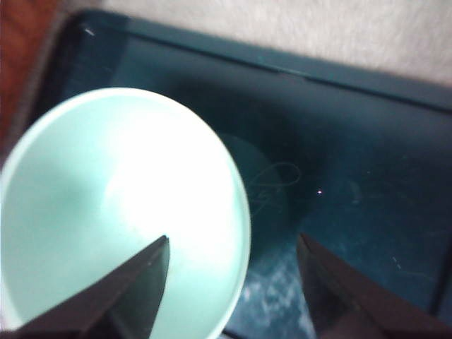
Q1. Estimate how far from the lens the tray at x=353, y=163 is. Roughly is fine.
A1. 16 cm.

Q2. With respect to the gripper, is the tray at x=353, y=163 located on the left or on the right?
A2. Right.

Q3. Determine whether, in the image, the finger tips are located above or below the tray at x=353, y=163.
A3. Below.

